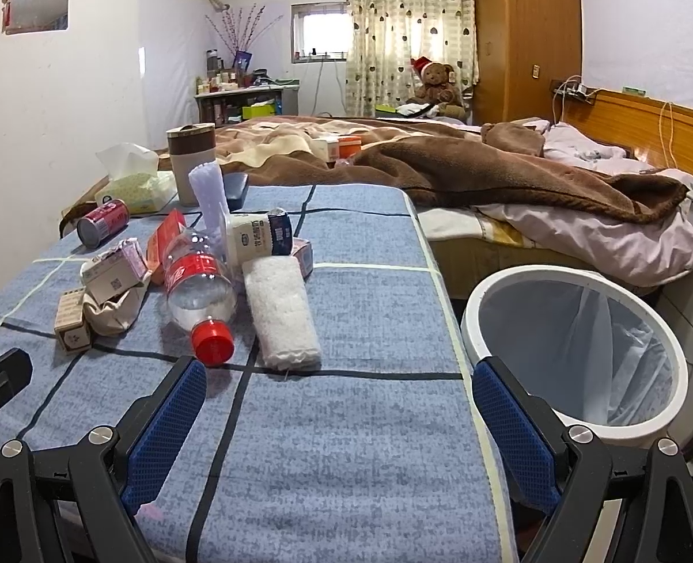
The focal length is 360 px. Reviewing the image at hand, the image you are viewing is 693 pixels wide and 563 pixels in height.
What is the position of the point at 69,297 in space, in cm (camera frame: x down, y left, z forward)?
(1.9, 26.6, 26.6)

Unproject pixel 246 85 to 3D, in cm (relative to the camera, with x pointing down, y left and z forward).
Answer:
(-150.2, 75.9, 235.4)

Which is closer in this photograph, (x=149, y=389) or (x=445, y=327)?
(x=149, y=389)

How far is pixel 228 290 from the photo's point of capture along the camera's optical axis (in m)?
0.28

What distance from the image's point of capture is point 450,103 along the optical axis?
7.704ft

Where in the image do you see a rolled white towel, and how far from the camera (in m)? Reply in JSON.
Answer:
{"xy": [284, 313], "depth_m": 0.261}

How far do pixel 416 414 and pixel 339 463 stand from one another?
0.196 feet

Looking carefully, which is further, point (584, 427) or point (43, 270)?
point (43, 270)

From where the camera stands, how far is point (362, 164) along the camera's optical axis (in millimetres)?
904

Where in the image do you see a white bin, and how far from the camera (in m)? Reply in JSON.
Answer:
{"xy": [580, 345], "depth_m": 0.353}

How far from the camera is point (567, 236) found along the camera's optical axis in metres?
0.68

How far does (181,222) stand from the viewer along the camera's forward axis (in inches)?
15.26

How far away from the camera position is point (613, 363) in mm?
322

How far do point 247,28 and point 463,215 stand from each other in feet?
8.63

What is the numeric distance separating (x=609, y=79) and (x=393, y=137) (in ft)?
4.77

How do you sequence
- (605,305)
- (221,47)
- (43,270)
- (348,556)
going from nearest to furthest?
(348,556) < (605,305) < (43,270) < (221,47)

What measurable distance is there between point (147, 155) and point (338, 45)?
2.51 metres

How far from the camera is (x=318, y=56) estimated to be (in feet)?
7.98

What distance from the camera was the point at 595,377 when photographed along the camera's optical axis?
13.36 inches
